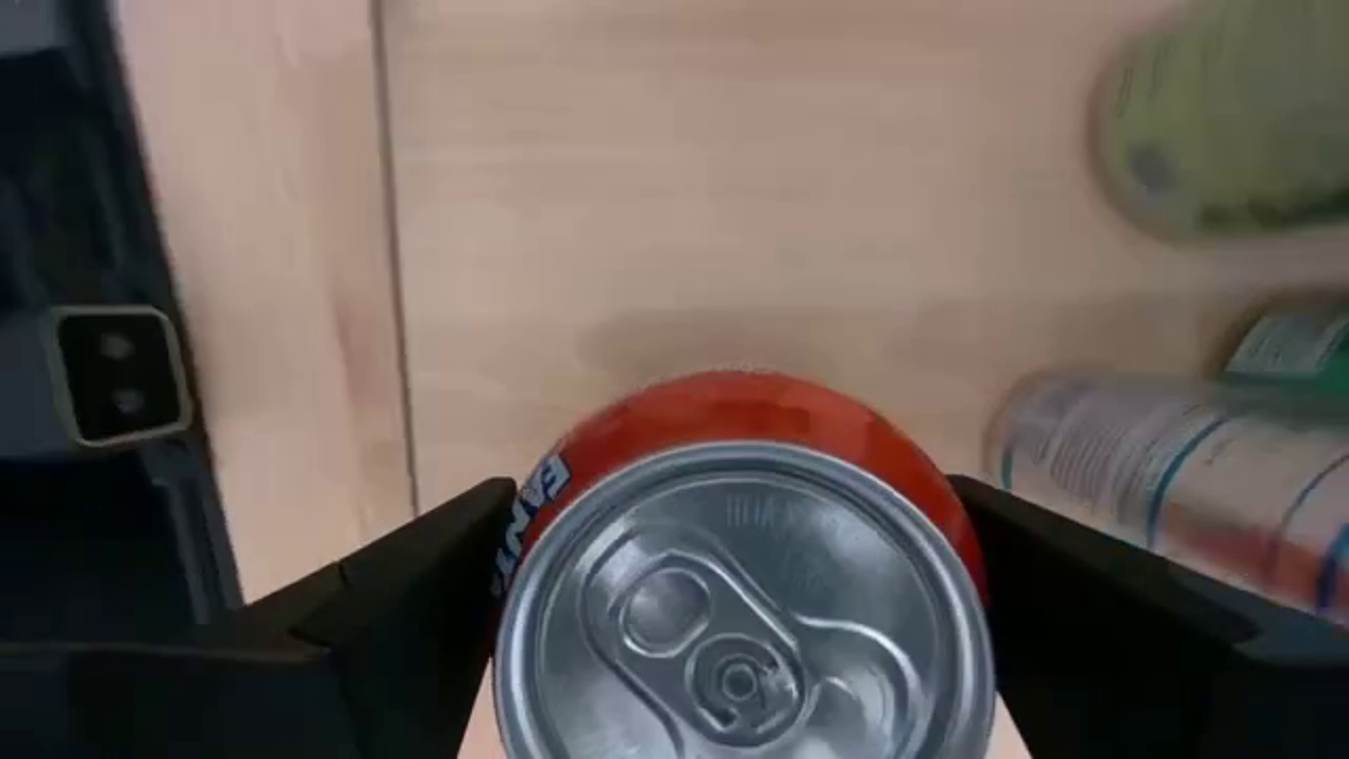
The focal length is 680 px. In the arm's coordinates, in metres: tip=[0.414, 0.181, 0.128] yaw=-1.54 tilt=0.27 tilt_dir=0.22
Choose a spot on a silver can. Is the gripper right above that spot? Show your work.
Silver can: pixel (743, 618)
Where the gripper would land: (735, 500)
Error right in the picture ≈ 0.000 m
Error up in the picture ≈ -0.008 m
Picture right, in the arm's axes = (cos(yaw), sin(yaw)) = (cos(-1.54), sin(-1.54)) = (0.031, -1.000)
Picture up, in the arm's axes = (-sin(yaw), cos(yaw)) = (1.000, 0.031)
Move = error right · picture right + error up · picture up = 0.000 · (0.031, -1.000) + (-0.008) · (1.000, 0.031) = (-0.008, 0.000) m
New position = tip + move = (0.414, 0.181) + (-0.008, 0.000) = (0.406, 0.181) m
Length of the move = √((-0.008)² + 0.000²) = 0.008 m
Lined up (within 0.02 m)? 0.008 < 0.02, so yes
